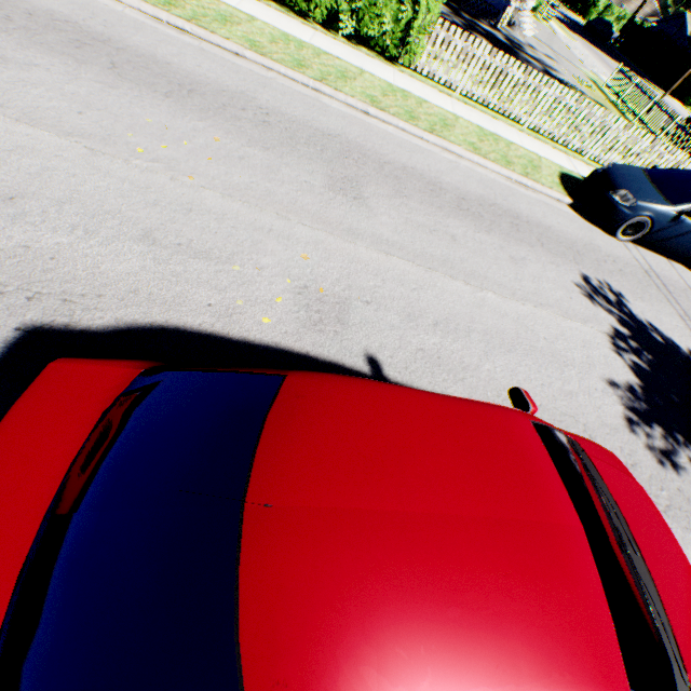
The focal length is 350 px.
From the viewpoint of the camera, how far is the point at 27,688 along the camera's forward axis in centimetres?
108

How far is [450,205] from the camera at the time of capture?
659cm

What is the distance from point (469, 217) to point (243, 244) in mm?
4484

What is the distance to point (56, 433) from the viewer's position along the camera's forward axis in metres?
1.57

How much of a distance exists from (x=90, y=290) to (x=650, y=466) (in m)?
6.95

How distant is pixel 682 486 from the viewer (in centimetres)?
464

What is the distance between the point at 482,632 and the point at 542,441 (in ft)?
3.98

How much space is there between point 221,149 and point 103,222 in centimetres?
223

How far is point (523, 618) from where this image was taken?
1370mm

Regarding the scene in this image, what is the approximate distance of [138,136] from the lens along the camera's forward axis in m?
4.59

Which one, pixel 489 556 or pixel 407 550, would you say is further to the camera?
pixel 489 556

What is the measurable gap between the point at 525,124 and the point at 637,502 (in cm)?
1211

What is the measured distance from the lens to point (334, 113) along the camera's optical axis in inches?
275

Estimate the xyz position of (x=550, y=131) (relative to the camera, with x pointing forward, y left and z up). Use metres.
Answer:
(11.06, -6.55, 6.86)

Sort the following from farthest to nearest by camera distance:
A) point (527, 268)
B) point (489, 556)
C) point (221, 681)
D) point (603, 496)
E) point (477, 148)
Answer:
point (477, 148) > point (527, 268) > point (603, 496) > point (489, 556) > point (221, 681)

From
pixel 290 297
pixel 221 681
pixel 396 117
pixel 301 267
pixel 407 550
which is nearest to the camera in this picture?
pixel 221 681

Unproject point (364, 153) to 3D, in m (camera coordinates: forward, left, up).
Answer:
(6.51, -0.36, 3.61)

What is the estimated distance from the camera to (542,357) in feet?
16.6

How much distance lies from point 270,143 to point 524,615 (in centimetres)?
637

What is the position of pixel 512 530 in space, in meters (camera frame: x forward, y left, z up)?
(1.57, -0.76, -0.84)

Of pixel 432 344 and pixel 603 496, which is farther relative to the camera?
pixel 432 344

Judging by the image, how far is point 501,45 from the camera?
17625 mm

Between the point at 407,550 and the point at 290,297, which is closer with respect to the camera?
the point at 407,550
